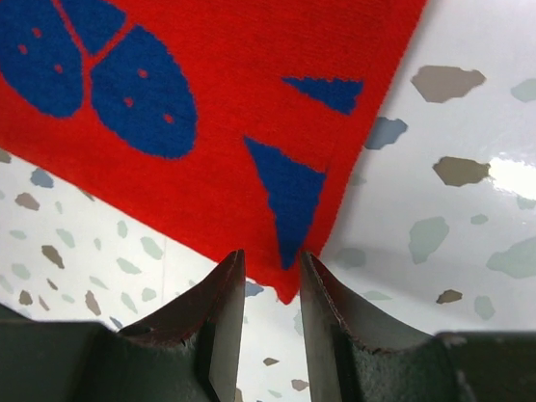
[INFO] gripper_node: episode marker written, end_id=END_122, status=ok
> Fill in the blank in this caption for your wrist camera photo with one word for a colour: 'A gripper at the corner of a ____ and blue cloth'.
Red
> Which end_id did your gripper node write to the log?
END_122
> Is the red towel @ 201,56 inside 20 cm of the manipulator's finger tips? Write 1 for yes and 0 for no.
1
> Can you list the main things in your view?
A red and blue cloth, a pale speckled surface and two dark gripper fingers.
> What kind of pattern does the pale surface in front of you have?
Scattered irregular speckles, like terrazzo
